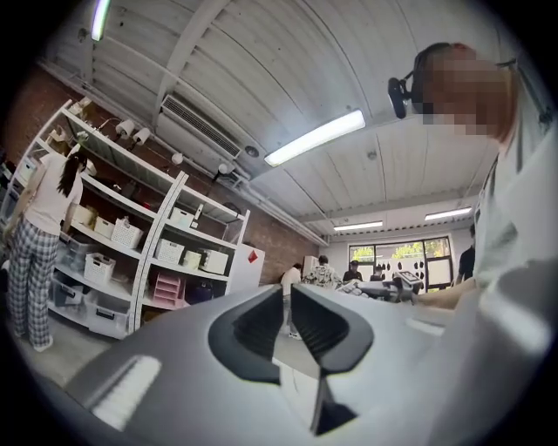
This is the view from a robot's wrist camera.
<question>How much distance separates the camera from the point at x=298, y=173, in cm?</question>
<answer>Roughly 224.1 cm.</answer>
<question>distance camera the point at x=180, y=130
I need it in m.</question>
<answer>Estimated at 1.278 m.</answer>
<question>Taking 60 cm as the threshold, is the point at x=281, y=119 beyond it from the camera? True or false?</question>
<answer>true</answer>
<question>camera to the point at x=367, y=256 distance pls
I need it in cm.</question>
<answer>Roughly 401.2 cm.</answer>
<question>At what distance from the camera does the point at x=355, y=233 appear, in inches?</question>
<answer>It's about 169.8 in away.</answer>
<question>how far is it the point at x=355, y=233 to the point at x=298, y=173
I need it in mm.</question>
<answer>That's roughly 3373 mm.</answer>
